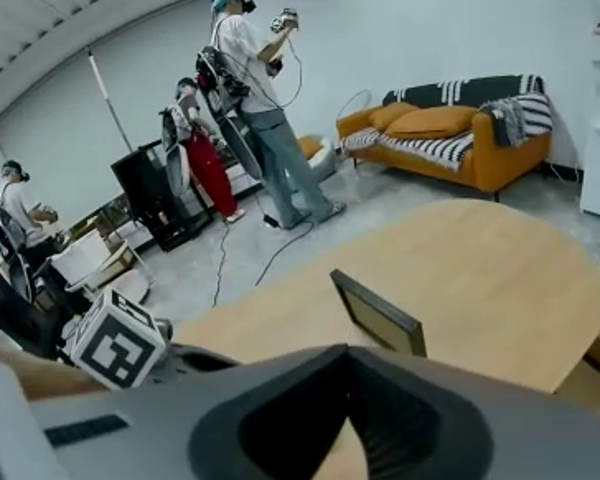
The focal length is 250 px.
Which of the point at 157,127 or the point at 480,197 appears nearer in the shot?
the point at 480,197

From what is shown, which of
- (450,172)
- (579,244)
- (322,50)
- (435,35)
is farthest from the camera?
(322,50)

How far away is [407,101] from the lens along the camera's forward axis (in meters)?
1.84

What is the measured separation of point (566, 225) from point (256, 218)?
7.222 ft

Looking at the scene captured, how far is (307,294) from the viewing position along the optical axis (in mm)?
483

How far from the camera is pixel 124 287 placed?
1.75 m

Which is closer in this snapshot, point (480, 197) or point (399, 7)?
point (480, 197)

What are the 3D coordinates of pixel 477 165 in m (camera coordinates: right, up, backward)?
(0.799, 0.345, -0.931)

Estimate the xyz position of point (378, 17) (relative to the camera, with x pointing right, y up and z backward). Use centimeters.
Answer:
(58.6, 194.9, -165.4)

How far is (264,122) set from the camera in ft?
4.51

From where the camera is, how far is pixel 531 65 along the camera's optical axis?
812 millimetres

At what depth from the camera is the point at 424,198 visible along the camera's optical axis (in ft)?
4.65

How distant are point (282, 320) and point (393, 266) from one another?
228mm

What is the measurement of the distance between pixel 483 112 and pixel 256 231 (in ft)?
5.69

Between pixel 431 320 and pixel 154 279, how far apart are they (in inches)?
90.92

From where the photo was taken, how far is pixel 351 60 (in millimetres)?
2328

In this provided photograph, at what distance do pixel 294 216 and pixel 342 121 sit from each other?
3.589 feet

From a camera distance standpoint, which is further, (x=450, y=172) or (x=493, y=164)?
(x=450, y=172)

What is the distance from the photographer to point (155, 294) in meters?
1.87

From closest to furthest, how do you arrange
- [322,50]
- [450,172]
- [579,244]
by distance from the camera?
[579,244] → [450,172] → [322,50]

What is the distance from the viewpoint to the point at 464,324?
0.29 m

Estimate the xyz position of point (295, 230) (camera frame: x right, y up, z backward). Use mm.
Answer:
(-31, 69, -1774)

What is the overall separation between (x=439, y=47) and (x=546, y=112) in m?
0.96
